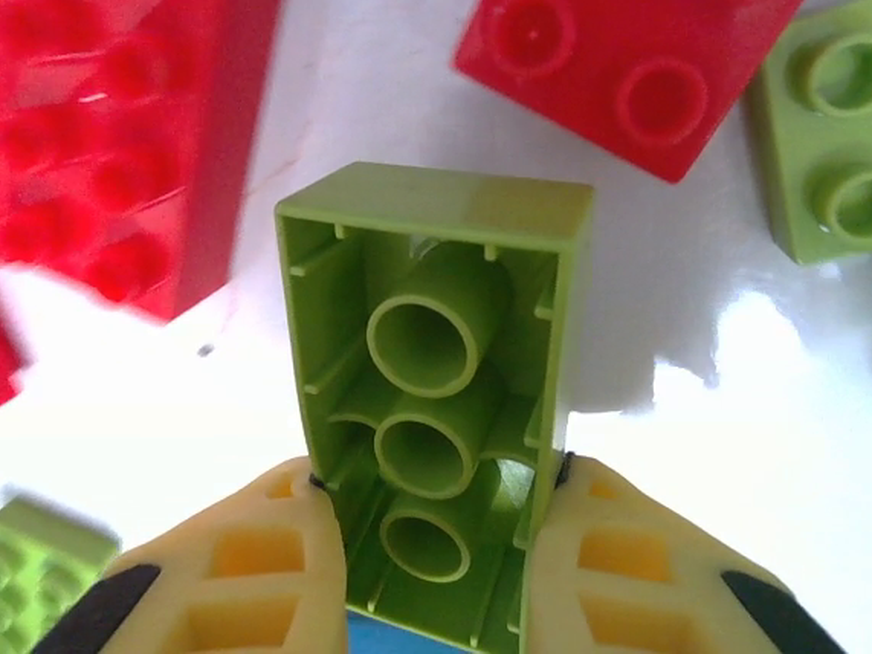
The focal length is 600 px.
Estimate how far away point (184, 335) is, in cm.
12.1
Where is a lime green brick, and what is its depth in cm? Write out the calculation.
Pixel: (836, 103)
Endpoints: (836, 8), (836, 257)
Apparent size = 257 − 8 = 249 px
Actual size ≈ 3.1 cm
Distance = focal length × actual size / apparent size = 600 × 3.1 / 249 = 7.5 cm
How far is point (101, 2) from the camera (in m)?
0.080
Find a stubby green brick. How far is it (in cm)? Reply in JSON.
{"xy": [436, 283], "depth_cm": 7.3}
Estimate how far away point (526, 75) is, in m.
0.070
